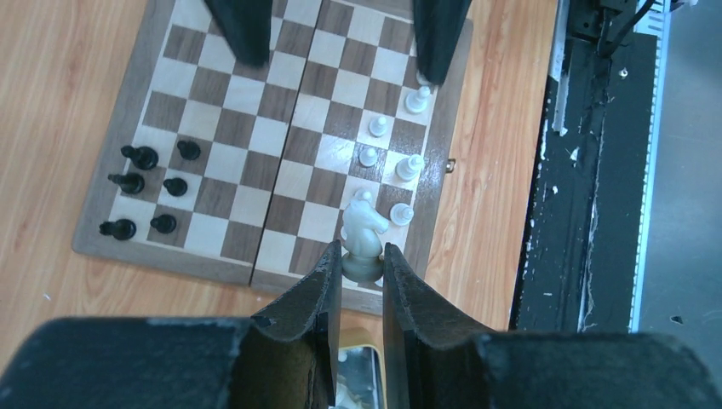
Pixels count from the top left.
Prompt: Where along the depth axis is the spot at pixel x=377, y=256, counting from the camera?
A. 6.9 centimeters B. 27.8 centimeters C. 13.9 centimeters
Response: C. 13.9 centimeters

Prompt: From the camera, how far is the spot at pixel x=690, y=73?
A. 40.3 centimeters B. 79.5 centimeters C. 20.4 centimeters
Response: A. 40.3 centimeters

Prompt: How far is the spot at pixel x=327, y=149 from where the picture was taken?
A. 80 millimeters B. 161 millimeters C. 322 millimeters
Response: C. 322 millimeters

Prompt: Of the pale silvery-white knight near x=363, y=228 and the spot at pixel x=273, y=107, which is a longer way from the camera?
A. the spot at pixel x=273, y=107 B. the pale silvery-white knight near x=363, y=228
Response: A. the spot at pixel x=273, y=107

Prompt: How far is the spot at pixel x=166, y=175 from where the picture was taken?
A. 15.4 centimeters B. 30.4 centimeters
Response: B. 30.4 centimeters

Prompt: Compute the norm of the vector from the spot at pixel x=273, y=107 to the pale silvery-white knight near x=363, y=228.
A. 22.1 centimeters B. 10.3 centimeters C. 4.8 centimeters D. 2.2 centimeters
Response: A. 22.1 centimeters

